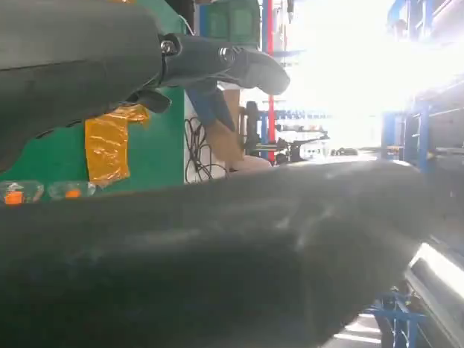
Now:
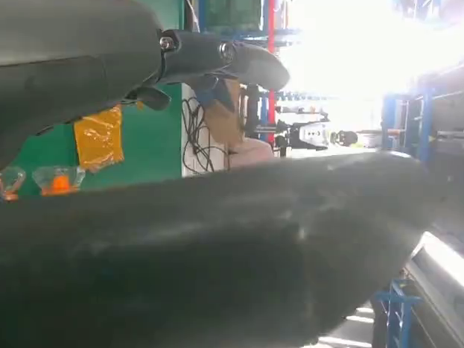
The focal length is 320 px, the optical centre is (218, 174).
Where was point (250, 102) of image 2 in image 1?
[250, 121]
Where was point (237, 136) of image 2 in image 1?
[237, 154]
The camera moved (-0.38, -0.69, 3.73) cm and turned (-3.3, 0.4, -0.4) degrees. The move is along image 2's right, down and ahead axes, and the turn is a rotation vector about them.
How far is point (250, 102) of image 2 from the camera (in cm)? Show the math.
Match in image 1: (250, 121)
Lens distortion: small
With the camera's turn undone = (250, 121) rotated by (3.3, -0.4, 0.4) degrees = (249, 102)
Disparity in x = 249 − 250 = -1 px, too small to triangulate
Depth by eye ≈ 125.6 cm
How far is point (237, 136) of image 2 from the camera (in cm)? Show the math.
Match in image 1: (237, 154)
Lens distortion: small
With the camera's turn undone = (237, 154) rotated by (3.3, -0.4, 0.4) degrees = (235, 136)
Disparity in x = 235 − 237 = -2 px, too small to triangulate
Depth by eye ≈ 128.6 cm
